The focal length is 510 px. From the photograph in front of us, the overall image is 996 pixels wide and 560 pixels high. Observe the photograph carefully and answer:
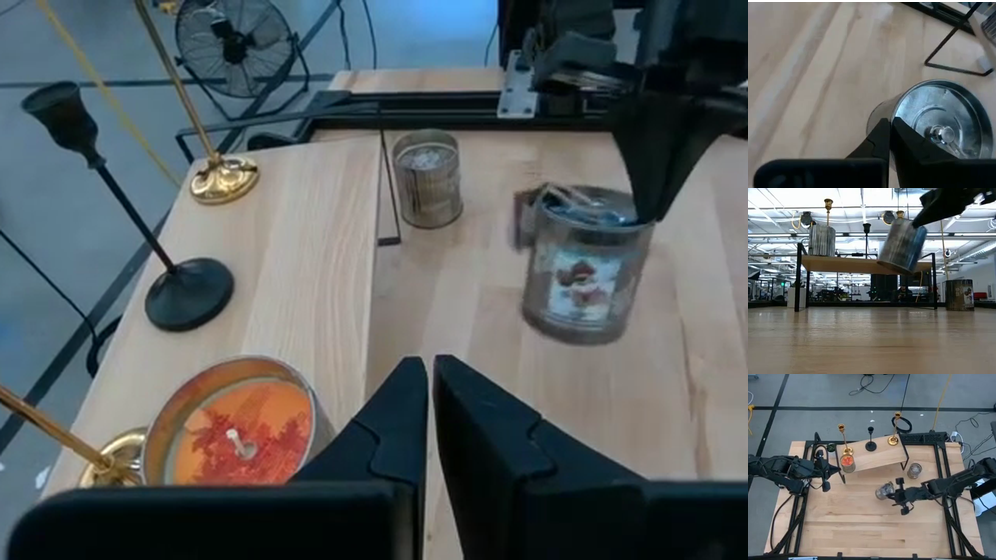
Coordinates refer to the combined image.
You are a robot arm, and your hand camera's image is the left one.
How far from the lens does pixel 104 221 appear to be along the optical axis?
2.232m

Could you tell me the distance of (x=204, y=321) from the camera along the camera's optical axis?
1.200 ft

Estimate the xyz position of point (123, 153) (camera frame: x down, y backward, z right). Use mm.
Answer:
(-650, -2581, -1281)

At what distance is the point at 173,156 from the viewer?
8.129 ft

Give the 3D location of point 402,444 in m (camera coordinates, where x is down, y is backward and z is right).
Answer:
(0.022, -0.066, 0.004)

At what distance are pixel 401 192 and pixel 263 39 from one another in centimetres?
220.5

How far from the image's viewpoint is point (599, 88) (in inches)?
13.09

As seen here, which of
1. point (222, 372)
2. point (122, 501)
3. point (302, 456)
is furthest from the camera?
point (222, 372)

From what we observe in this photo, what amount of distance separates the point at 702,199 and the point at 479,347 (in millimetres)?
325

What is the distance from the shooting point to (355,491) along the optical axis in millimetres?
35

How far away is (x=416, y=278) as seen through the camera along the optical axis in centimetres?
56.2

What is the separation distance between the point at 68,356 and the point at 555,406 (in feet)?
6.097

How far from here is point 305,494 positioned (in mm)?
35

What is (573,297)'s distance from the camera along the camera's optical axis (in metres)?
0.350

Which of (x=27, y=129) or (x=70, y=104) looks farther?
(x=27, y=129)

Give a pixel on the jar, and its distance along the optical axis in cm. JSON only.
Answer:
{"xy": [583, 287], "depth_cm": 34.2}

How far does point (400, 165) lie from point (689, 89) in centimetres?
30.0

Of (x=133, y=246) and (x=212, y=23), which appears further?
(x=212, y=23)
